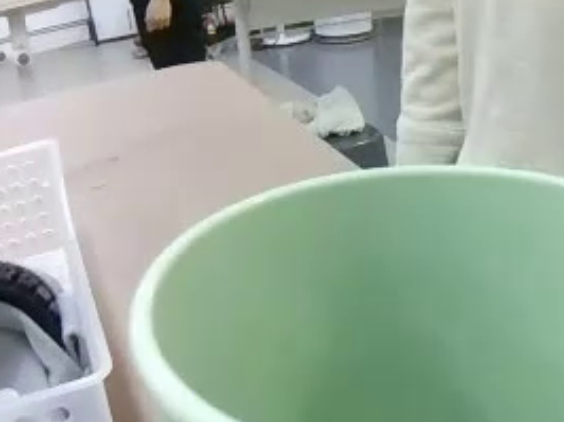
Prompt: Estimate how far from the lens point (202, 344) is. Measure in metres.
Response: Approx. 0.105 m

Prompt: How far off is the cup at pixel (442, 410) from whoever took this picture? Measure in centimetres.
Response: Approx. 13.4 cm

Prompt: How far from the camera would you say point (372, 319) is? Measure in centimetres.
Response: Approx. 12.7 cm

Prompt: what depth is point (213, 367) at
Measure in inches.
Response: Approx. 4.2 in

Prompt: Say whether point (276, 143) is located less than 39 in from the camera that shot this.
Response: Yes

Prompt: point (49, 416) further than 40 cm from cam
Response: No

